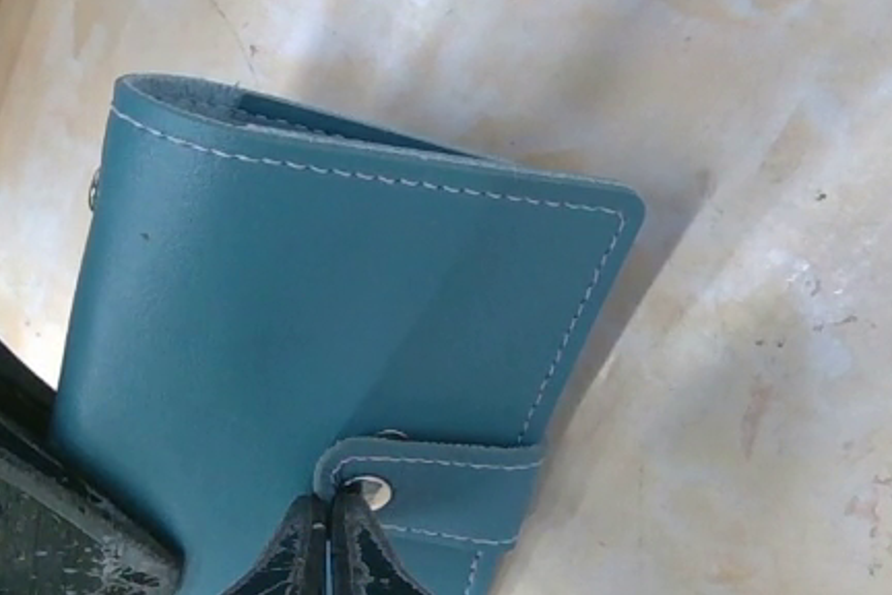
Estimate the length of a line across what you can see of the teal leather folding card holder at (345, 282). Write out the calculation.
Physical size ≈ 7.6 cm
Edges: (67, 348), (542, 438)
Size in the image = √((542 − 67)² + (438 − 348)²) = 483 px
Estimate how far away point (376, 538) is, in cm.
12.0
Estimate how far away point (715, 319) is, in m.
0.142
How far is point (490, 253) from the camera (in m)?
0.128
